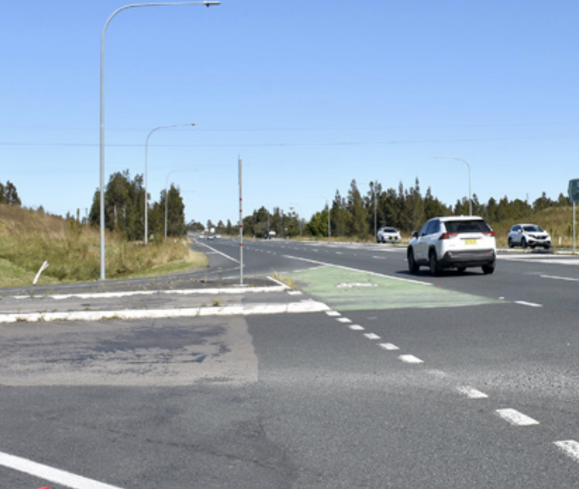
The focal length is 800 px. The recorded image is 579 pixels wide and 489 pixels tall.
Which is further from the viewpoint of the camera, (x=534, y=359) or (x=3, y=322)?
(x=3, y=322)

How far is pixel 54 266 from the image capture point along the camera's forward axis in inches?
1559

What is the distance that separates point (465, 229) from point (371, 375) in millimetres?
17459

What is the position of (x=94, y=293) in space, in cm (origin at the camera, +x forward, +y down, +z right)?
(1838, 113, -450)

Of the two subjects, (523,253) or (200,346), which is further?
(523,253)

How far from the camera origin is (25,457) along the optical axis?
5108 millimetres

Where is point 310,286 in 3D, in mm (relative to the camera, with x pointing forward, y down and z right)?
(21300, 1121, 547)

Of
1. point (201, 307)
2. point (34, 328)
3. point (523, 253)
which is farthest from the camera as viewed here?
point (523, 253)

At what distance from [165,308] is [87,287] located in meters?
9.45

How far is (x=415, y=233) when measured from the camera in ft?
90.7

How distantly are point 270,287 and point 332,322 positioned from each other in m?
6.42

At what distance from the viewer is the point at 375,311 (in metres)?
14.5

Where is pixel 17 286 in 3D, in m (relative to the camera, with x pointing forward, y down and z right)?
(31.41, 1.65, -10.78)

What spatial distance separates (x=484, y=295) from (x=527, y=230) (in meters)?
39.5

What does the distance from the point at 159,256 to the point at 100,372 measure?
118 feet

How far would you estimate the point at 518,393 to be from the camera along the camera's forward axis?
701cm

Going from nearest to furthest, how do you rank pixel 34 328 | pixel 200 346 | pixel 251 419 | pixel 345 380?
pixel 251 419 → pixel 345 380 → pixel 200 346 → pixel 34 328

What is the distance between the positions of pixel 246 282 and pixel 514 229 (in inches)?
1566

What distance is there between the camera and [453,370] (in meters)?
8.19

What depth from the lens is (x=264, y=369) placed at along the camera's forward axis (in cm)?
848

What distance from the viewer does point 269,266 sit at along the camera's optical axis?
35.7 m

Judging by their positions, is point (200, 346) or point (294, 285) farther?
point (294, 285)

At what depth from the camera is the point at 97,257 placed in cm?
4083
